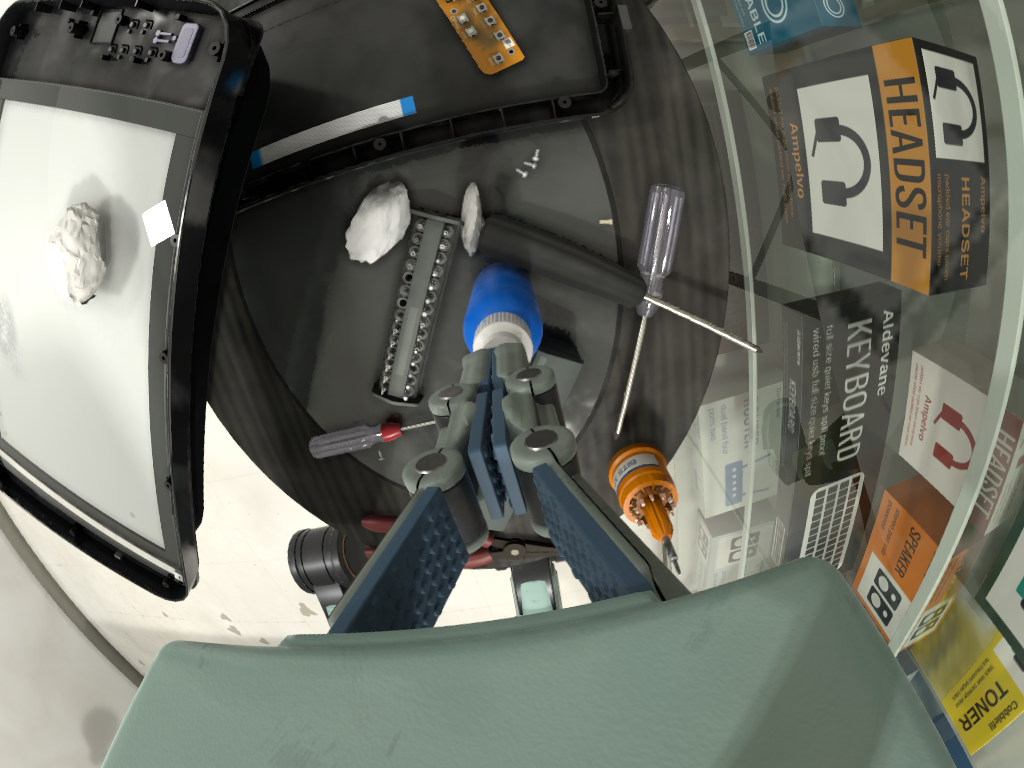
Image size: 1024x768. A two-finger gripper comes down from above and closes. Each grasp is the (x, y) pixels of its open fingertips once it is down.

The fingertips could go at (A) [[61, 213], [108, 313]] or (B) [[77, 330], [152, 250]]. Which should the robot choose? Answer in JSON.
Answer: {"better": "A", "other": "slips"}

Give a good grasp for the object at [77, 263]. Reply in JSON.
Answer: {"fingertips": [[71, 184], [108, 328]]}

